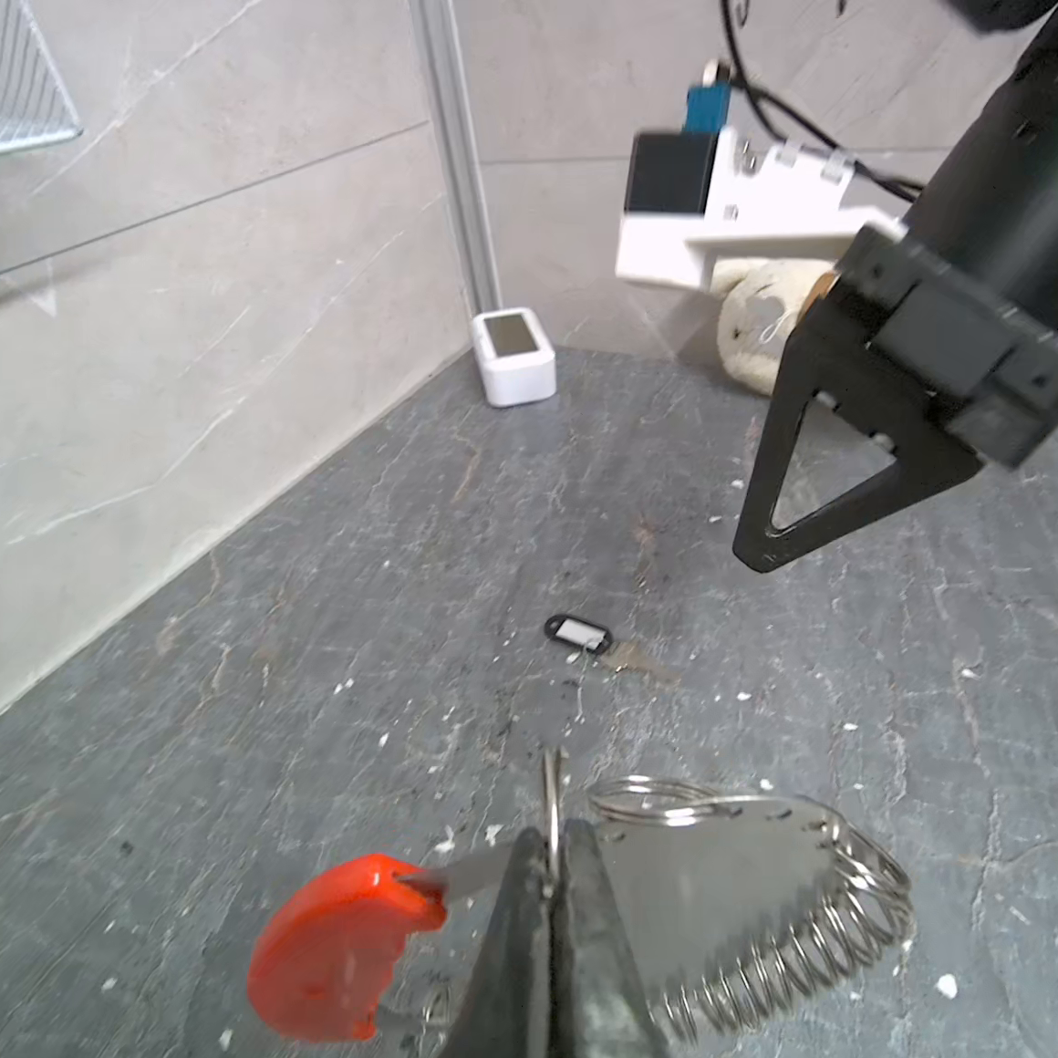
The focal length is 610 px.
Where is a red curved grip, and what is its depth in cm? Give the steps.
Pixel: (335, 937)
Edge pixels: (282, 908), (391, 977)
Apparent span = √((391 − 282)² + (977 − 908)²) = 129 px
Physical span ≈ 2.5 cm
Depth = focal length × physical span ÷ apparent span = 610 × 2.5 ÷ 129 = 11.8 cm
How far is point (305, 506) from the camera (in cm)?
56.6
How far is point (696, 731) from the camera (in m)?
0.345
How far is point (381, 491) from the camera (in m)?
0.570
